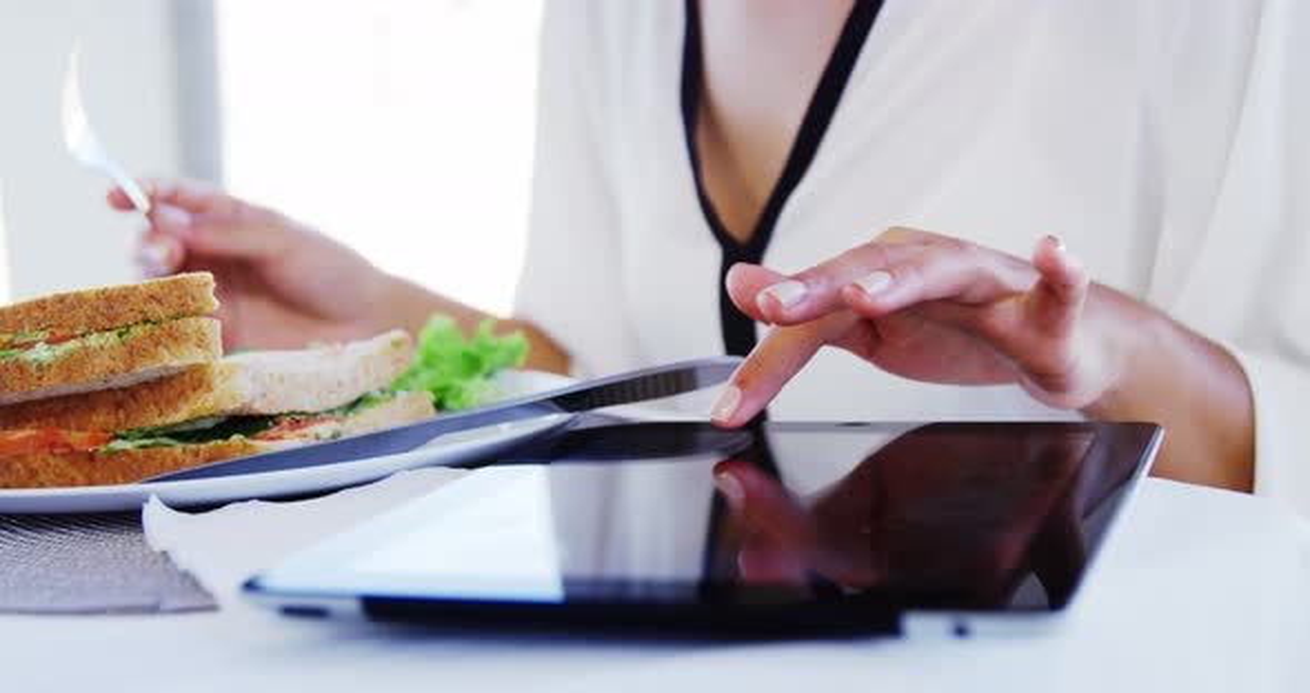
Operator: The silver fork at (87,136) and the tablet computer at (744,529): distance? A rough figure will do.
Robot: 18 inches
Operator: Can you tell me whether the tomato slice at (294,427) or the white napkin is closer to the camera?
Robot: the white napkin
Operator: What's the real length of the tablet computer, longest dimension? A rough figure will do.
Robot: 8 inches
Operator: Where along the depth axis is the tablet computer, counting from the camera? A rough figure will do.
Robot: 18 inches
